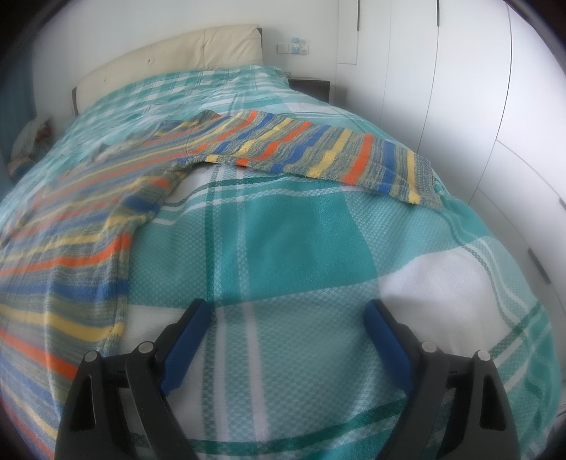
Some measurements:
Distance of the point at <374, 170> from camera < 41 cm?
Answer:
Yes
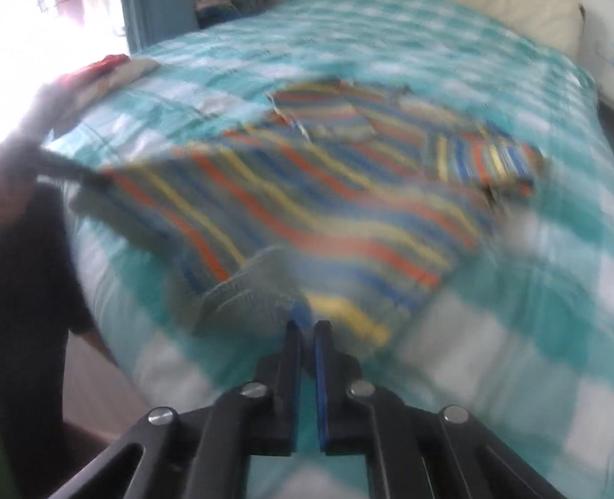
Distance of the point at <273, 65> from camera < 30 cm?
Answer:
No
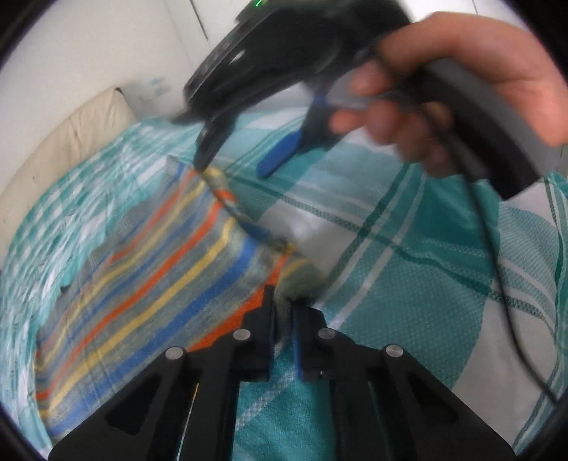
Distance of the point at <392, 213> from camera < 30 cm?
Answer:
Yes
